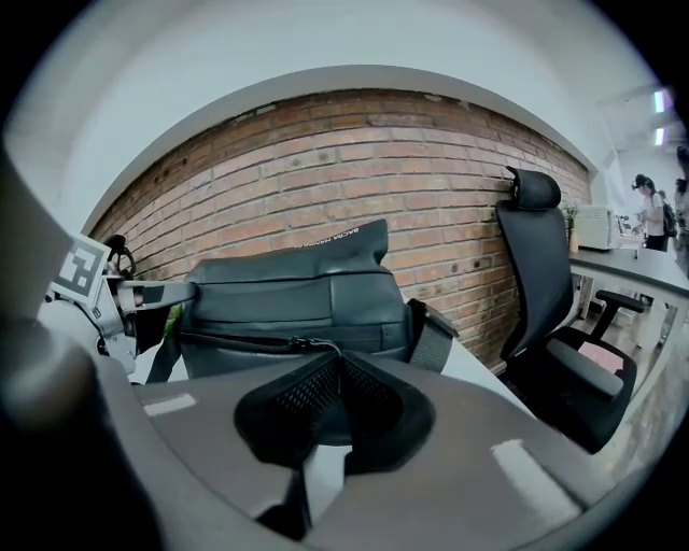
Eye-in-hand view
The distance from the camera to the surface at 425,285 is 51 cm.
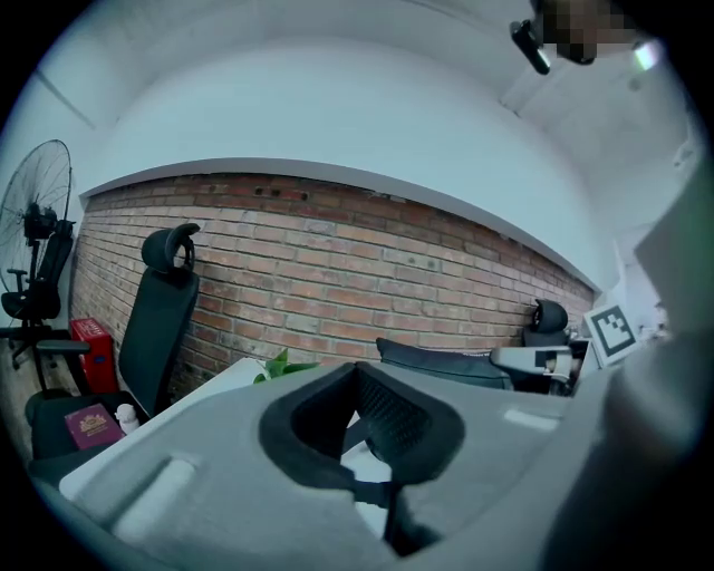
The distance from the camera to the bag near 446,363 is 28 cm.
